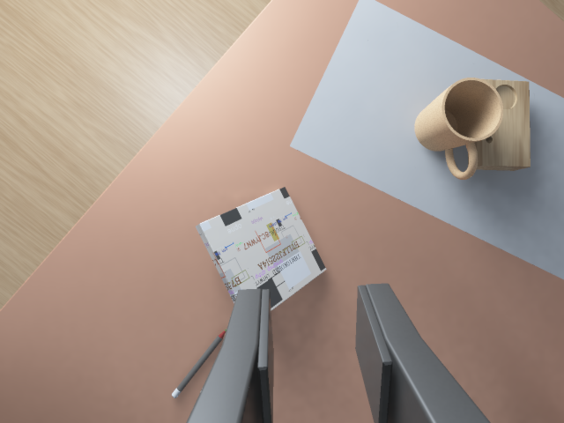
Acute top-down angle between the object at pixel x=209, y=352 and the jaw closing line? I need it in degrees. ~49 deg
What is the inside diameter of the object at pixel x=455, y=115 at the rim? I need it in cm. ~6.9 centimetres
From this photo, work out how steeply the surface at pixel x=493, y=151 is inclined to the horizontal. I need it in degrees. ~0 deg
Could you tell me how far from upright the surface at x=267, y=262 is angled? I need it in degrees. ~51 deg
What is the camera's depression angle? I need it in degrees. ~84 deg
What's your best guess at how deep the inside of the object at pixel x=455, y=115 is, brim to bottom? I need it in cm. ~8.8 centimetres
